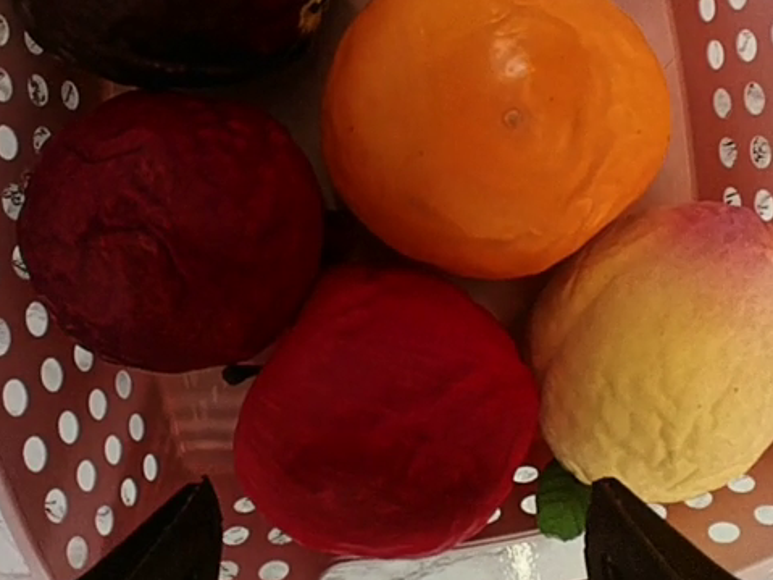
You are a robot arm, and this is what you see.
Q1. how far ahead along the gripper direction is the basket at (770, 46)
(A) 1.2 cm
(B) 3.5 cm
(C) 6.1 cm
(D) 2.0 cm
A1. C

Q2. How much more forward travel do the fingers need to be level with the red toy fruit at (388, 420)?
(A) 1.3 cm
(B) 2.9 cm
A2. A

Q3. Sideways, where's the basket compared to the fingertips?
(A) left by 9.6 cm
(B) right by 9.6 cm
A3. B

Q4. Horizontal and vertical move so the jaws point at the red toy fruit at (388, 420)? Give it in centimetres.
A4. left by 0.3 cm; up by 1.2 cm

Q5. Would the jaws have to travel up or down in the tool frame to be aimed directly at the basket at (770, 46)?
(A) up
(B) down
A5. A

